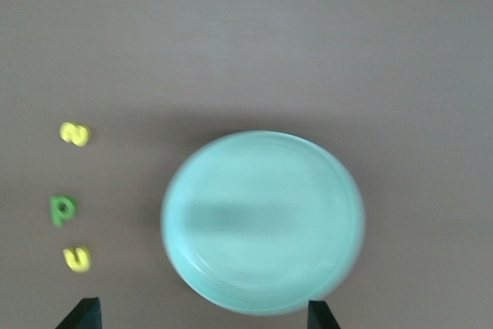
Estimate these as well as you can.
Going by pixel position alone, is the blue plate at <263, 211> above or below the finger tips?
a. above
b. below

a.

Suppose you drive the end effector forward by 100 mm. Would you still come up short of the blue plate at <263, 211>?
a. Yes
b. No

a.

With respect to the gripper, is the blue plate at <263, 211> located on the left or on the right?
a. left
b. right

b.

